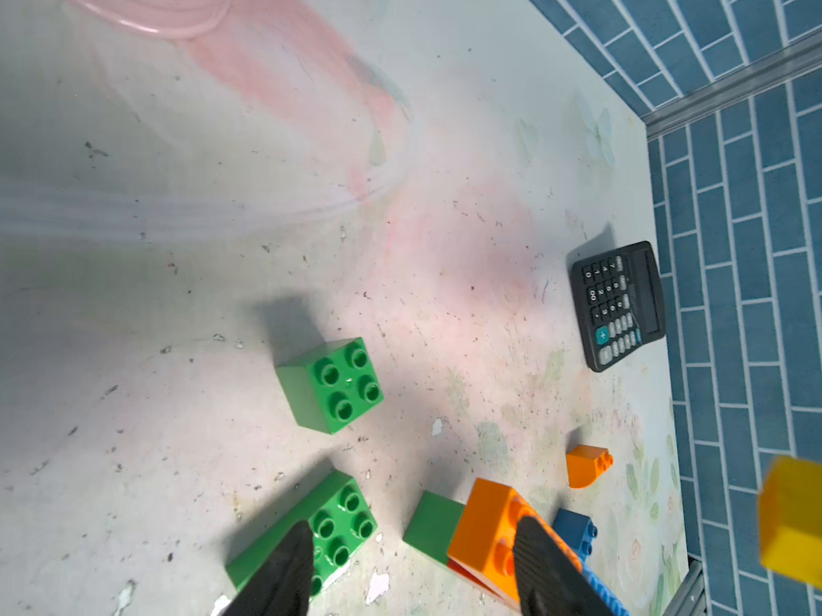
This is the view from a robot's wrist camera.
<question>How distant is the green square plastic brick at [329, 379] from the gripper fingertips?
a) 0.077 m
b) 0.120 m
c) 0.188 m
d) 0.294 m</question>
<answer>a) 0.077 m</answer>
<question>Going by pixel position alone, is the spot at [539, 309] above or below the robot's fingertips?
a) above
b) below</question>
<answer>a) above</answer>
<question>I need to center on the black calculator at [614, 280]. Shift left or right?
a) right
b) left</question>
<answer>a) right</answer>
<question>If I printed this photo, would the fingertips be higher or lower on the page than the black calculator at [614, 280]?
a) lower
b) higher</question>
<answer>a) lower</answer>
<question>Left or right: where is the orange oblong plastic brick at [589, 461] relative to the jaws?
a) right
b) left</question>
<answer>a) right</answer>
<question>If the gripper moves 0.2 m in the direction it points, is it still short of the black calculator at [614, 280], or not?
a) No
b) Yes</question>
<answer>b) Yes</answer>
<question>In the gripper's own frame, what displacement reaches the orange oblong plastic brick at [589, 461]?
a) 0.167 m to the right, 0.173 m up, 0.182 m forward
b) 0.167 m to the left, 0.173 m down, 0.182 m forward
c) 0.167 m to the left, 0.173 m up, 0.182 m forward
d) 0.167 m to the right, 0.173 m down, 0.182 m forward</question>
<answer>d) 0.167 m to the right, 0.173 m down, 0.182 m forward</answer>
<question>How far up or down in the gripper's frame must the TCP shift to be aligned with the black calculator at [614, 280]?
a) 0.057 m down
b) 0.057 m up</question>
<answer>a) 0.057 m down</answer>
